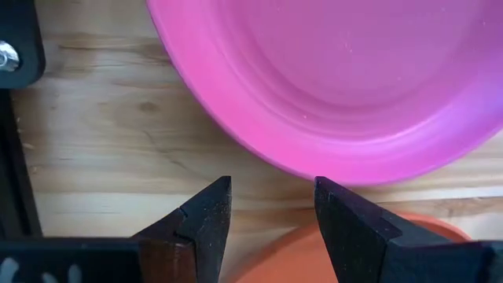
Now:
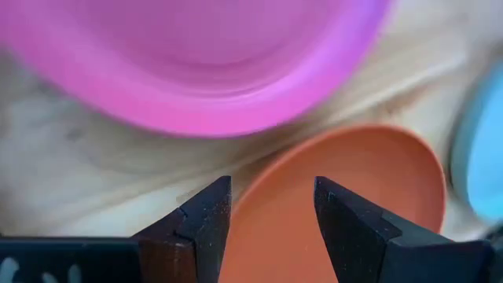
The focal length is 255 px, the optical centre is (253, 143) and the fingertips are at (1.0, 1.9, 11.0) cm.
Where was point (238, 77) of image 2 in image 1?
[326, 119]
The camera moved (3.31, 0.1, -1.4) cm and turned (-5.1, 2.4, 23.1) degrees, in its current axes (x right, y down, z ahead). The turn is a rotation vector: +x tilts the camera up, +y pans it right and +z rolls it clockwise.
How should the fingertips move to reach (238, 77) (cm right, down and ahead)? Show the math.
Same point in image 1: (326, 119)
Lens distortion: small
Corrected for the turn = (326, 119) rotated by (5.1, -2.4, -23.1) degrees = (296, 72)
Parallax in x = 296 − 238 = 58 px
Pixels from centre = 296 − 253 = 43 px
Depth = (focal length × move right − pixels from centre × move ahead) ÷ parallax = (255 × 3.31 − 43 × (-1.4)) ÷ 58 = (844.05 − (-60.2)) ÷ 58 = 904.25 ÷ 58 = 15.6 cm
Right of the camera = (x − centre x) × depth ÷ focal length = (238 − 253) × 15.6 ÷ 255 = -0.9 cm
Down from the camera = (y − centre y) × depth ÷ focal length = (77 − 143) × 15.6 ÷ 255 = -4.0 cm
Offset = (right, down, depth) − fingertips = (-0.9, -4.0, 15.6) − (1.0, 1.9, 11.0) = (-1.9, -5.9, 4.6) cm
Between the fingers? no
